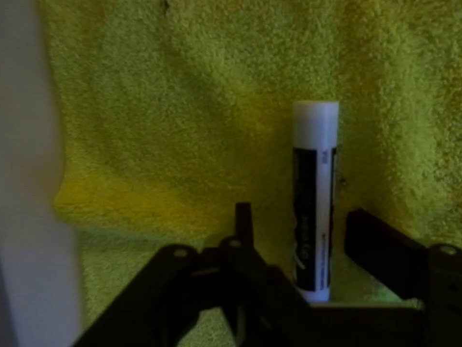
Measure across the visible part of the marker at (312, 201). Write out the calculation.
Actual size ≈ 1.6 cm
Opposite edges: (292, 201), (333, 202)
Size in pixels = √((333 - 292)² + (202 - 201)²) = 41 px
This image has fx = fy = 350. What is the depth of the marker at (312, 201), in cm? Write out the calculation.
Depth = focal length · actual size / size in pixels = 350 · 1.6 / 41 = 13.7 cm
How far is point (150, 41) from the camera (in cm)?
16.5
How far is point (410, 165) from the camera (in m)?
0.139
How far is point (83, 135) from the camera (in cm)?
19.3
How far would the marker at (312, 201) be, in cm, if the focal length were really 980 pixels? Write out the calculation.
Depth = focal length · actual size / size in pixels = 980 · 1.6 / 41 = 38.2 cm
